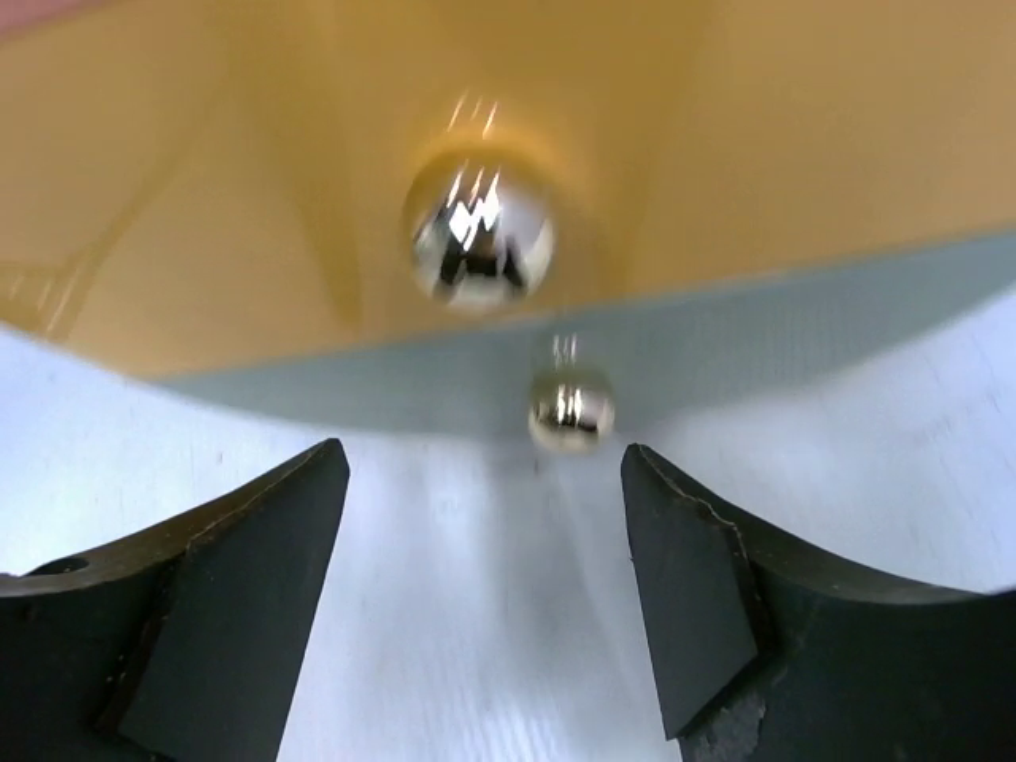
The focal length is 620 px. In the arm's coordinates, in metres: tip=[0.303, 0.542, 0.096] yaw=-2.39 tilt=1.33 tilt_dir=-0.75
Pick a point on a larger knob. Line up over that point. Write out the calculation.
Larger knob: at (477, 230)
Going straight down, the gripper lands at: (541, 522)
Error right in the picture ≈ 0.020 m (as if seen from straight overhead; perspective puts the point's pixel left of the landing spot)
Error up in the picture ≈ 0.013 m
Picture right, in the arm's axes = (cos(yaw), sin(yaw)) = (cos(-2.39), sin(-2.39)) = (-0.731, -0.683)
Picture up, in the arm's axes = (-sin(yaw), cos(yaw)) = (0.683, -0.731)
Move = error right × picture right + error up × picture up = 0.020 × (-0.731, -0.683) + 0.013 × (0.683, -0.731) = (-0.006, -0.023) m
New position = tip + move = (0.303, 0.542) + (-0.006, -0.023) = (0.297, 0.519) m
Distance to move = √((-0.006)² + (-0.023)²) = 0.024 m
Lined up before the move (within 0.02 m)? 0.024 ≥ 0.02, so no
